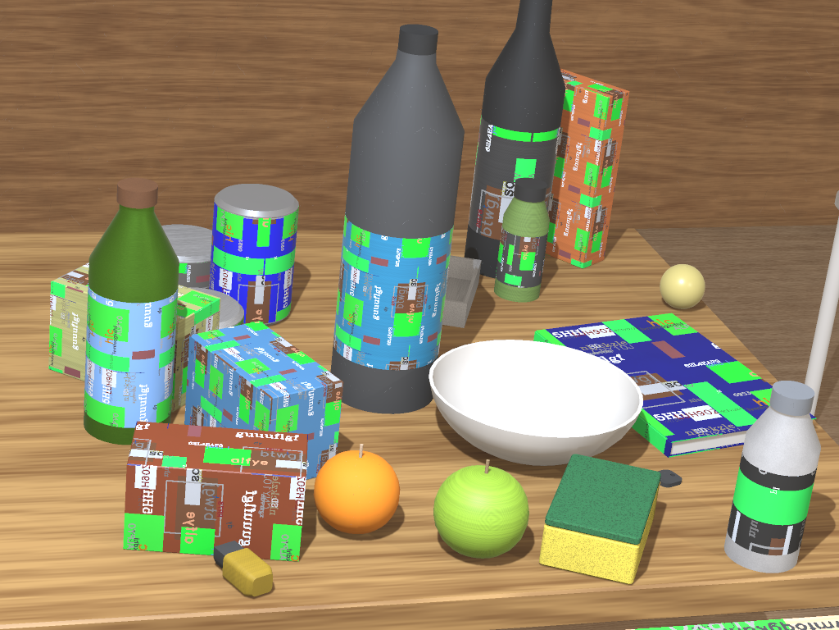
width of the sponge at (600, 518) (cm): 7
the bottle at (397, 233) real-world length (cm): 32
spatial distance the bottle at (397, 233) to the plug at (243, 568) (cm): 33
